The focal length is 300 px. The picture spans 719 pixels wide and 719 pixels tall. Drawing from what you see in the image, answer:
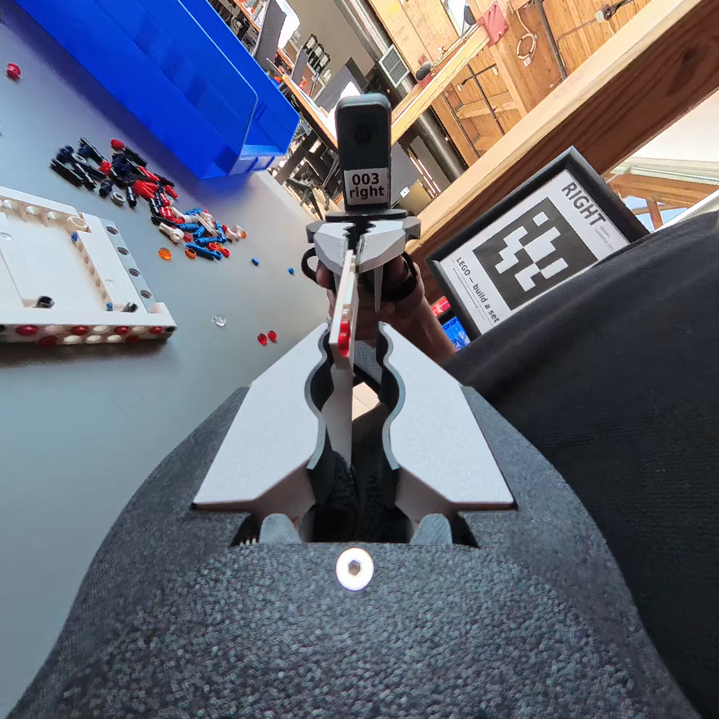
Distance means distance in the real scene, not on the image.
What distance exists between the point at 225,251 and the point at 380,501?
250mm

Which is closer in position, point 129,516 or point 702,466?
point 129,516

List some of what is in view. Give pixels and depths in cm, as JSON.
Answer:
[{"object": "red round stud", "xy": [344, 336], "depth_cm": 11.9}, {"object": "grey table", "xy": [194, 389], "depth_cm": 17.2}]

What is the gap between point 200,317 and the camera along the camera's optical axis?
20.8 centimetres

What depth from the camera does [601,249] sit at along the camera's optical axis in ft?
1.649

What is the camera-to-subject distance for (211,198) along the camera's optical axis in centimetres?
31.6

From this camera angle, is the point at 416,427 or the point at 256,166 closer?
the point at 416,427

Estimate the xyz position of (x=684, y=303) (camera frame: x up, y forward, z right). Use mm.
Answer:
(38, 207, 223)

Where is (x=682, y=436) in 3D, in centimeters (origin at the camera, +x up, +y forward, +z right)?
(-4.6, 18.0, 19.3)

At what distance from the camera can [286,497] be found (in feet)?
0.217

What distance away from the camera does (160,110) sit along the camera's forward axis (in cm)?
28.6

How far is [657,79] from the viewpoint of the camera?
56.1cm

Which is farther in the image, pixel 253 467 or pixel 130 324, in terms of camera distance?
pixel 130 324

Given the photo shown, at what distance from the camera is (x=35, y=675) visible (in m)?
0.083

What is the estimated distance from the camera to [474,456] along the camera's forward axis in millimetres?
74

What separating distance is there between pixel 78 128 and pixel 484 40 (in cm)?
575.1

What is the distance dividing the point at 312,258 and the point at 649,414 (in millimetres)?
379

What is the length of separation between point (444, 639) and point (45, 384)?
6.42 inches
